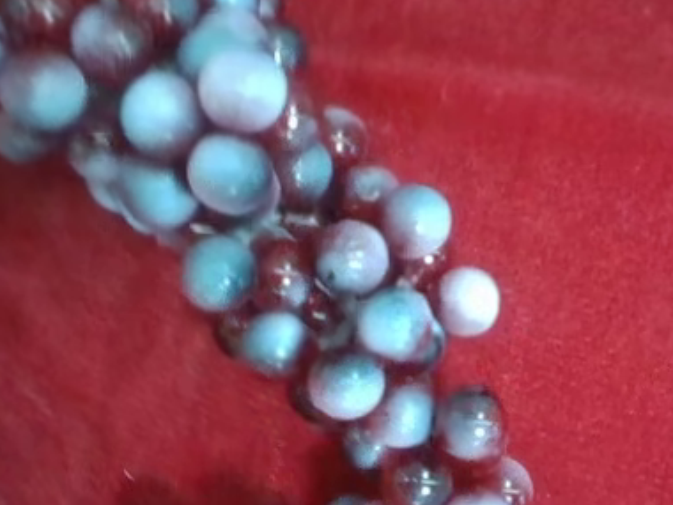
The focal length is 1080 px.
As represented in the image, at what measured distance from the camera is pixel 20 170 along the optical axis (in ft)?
1.01

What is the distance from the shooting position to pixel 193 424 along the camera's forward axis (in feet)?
1.01

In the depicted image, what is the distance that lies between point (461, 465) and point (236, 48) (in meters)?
0.12

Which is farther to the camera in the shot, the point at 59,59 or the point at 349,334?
the point at 349,334

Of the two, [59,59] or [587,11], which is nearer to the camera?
[59,59]

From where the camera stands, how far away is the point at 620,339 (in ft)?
1.04

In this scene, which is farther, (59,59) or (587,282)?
(587,282)

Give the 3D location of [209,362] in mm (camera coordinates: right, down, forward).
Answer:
(-36, 31, 309)

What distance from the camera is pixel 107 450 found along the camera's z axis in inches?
12.12

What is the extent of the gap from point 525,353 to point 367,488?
6.0 cm

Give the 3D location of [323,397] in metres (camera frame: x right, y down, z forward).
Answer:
(-0.003, 0.034, 0.256)

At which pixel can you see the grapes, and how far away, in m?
(293, 268), 0.265 m

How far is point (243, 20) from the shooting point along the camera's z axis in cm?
26.5

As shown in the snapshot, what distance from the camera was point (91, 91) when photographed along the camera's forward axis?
0.859ft

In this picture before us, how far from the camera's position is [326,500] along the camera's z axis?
31.1 centimetres

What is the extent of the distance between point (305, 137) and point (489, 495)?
9.9 centimetres

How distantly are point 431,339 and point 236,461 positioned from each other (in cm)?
7.8

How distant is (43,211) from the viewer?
0.31 meters
